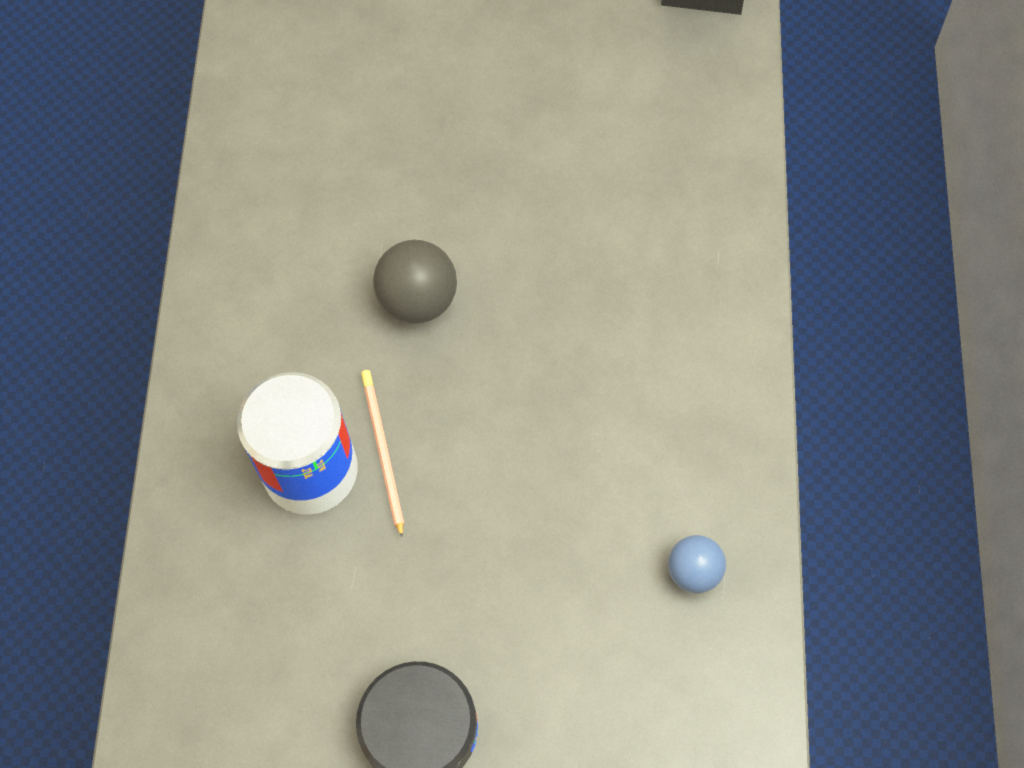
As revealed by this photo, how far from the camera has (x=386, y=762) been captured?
105.2cm

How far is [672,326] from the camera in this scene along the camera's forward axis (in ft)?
4.00

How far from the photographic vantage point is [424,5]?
1.35 meters

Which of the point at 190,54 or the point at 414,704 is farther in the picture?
the point at 190,54

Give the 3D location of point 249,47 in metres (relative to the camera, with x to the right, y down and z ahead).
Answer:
(-0.233, -0.298, 1.341)

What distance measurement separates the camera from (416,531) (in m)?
1.16

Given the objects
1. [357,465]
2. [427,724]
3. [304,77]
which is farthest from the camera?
[304,77]

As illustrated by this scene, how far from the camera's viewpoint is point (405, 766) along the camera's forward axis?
1.05m

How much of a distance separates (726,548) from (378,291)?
33.5cm

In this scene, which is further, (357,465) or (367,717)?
(357,465)

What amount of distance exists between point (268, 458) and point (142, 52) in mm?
1180

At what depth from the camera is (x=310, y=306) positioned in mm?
1236

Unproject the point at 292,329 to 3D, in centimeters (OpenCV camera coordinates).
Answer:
(-17.8, -4.4, 122.8)

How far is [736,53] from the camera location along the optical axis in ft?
4.34

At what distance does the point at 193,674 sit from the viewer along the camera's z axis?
111.6 cm

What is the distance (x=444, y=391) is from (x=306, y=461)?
0.560 feet

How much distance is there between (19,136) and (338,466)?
3.707 feet
